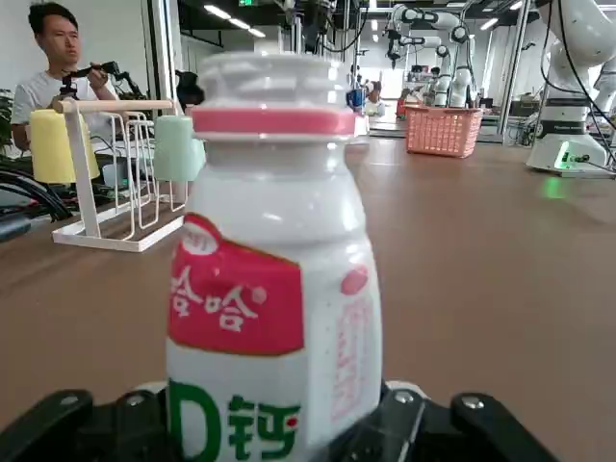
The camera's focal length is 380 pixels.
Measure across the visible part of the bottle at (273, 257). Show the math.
Physical size ≈ 4.7 cm
Opposite edges: (174, 257), (372, 257)
Apparent size = 372 − 174 = 198 px
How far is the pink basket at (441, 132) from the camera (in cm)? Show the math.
Physical size ≈ 25.2 cm
Opposite edges: (407, 130), (477, 133)
Apparent size = √((477 − 407)² + (133 − 130)²) = 70 px
Depth = focal length × physical size / apparent size = 380 × 25.2 / 70 = 136.8 cm
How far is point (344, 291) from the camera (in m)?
0.086
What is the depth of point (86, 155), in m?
0.449
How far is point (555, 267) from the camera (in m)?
0.463
